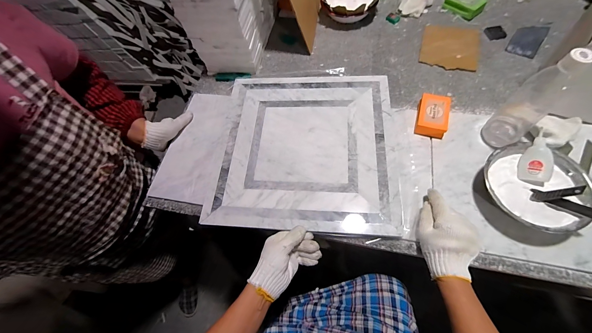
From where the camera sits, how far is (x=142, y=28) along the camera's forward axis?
1401 millimetres

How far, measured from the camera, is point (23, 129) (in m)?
0.35

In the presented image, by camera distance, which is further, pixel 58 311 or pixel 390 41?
pixel 58 311

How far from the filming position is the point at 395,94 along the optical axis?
2.054 feet

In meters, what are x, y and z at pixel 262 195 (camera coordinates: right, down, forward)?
(-0.071, 0.062, 0.525)

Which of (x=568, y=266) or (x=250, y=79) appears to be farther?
(x=250, y=79)

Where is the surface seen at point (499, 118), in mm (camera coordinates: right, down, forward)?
(422, -100, 518)

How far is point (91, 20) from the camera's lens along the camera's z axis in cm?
131.8

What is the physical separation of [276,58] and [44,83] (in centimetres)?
52.6

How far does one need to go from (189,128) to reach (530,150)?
0.73 m

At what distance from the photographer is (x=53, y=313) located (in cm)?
121.2

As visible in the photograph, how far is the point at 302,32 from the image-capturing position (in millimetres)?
674

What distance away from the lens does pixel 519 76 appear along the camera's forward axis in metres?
0.62

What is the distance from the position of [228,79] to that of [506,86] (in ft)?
2.33

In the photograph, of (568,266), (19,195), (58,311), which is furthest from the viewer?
(58,311)

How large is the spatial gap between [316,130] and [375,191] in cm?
19.1

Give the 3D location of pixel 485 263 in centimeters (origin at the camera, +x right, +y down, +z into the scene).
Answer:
(34.2, 17.5, 45.1)

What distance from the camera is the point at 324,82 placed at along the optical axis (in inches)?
25.51

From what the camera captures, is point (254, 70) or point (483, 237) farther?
point (254, 70)

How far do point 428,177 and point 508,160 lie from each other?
14.4 cm

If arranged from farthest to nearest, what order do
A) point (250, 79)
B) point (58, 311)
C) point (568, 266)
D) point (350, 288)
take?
1. point (58, 311)
2. point (250, 79)
3. point (350, 288)
4. point (568, 266)

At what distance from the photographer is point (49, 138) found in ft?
1.24

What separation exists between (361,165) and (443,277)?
0.24 metres
